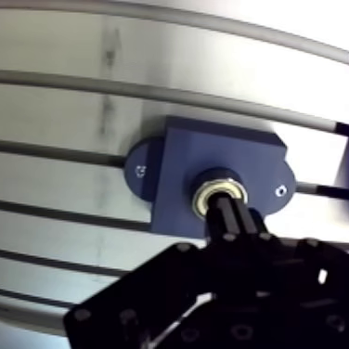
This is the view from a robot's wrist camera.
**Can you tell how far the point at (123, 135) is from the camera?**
9 inches

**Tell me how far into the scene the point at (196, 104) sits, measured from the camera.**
9 inches

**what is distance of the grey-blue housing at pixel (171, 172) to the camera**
8 inches

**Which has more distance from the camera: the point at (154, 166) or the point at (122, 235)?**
the point at (122, 235)

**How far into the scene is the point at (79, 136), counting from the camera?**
9 inches

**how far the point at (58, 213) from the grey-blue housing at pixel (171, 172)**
4 inches

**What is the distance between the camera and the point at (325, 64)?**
8 inches

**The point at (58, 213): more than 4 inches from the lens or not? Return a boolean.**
true

